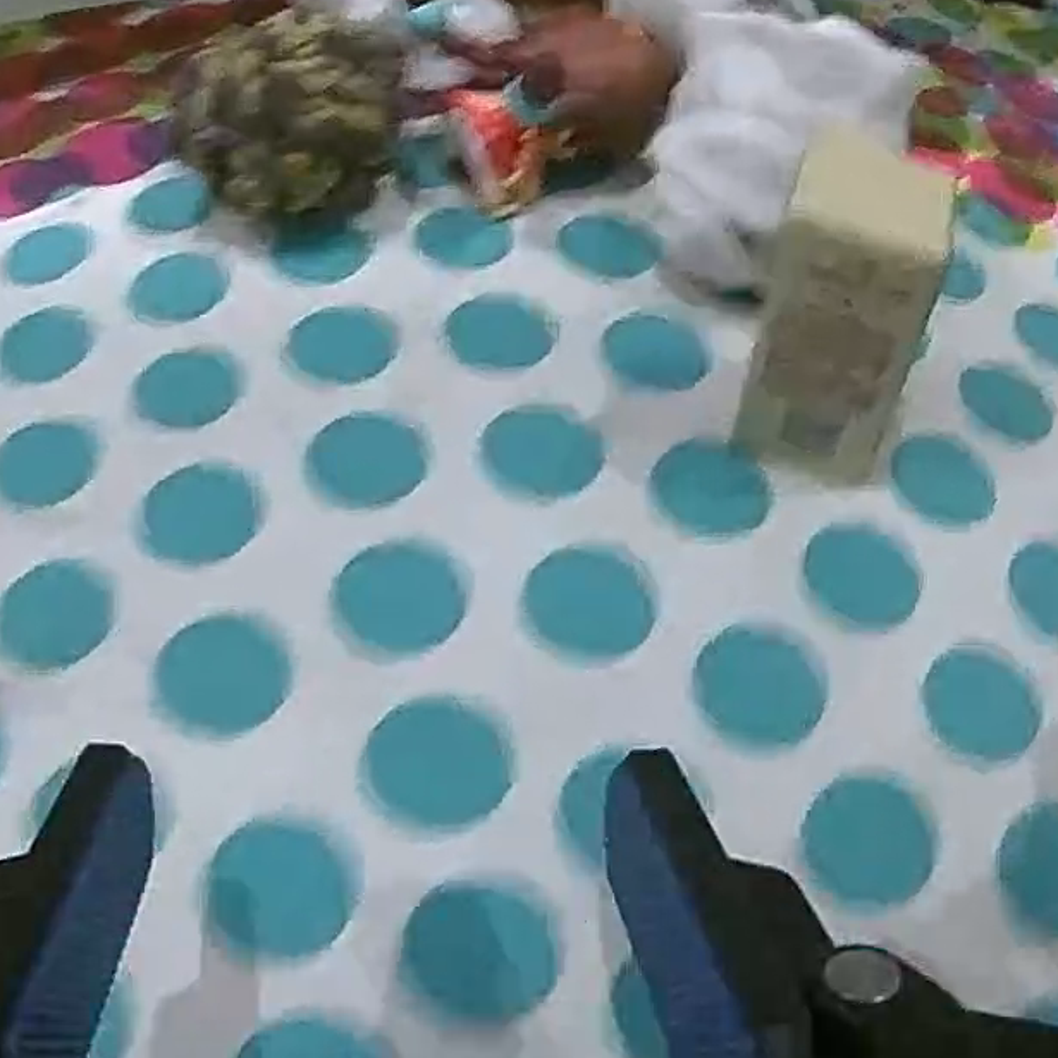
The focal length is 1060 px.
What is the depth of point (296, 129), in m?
0.222
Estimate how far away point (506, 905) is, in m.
0.151
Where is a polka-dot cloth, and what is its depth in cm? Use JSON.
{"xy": [394, 602], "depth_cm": 18.6}
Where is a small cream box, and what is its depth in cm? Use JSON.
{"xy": [845, 301], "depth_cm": 16.1}
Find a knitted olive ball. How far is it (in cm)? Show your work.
Location: (293, 121)
Edge pixels: (174, 115), (398, 115)
Size in the image = 398 - 174 = 224 px
True size: about 5.1 cm
Depth = focal length * true size / size in the image = 1060 * 5.1 / 224 = 24.1 cm
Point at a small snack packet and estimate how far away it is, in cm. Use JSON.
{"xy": [511, 140], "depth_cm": 23.9}
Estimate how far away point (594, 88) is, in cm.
23.2
